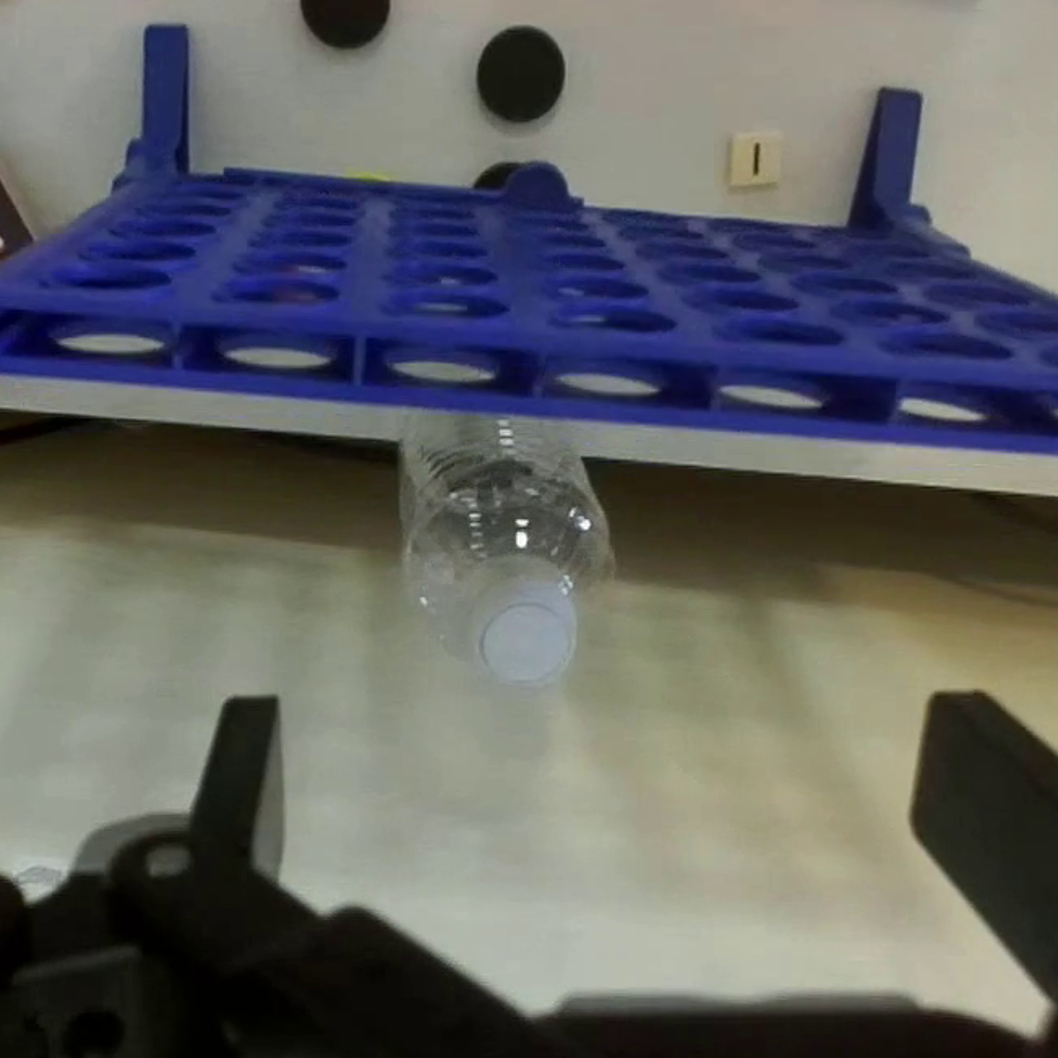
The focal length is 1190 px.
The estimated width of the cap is 28 millimetres.
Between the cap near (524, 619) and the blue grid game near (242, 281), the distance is 117 millimetres.
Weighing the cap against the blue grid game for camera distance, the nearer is the blue grid game.
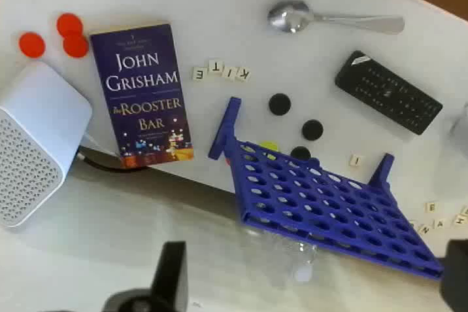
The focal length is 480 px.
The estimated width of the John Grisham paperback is 103 millimetres.
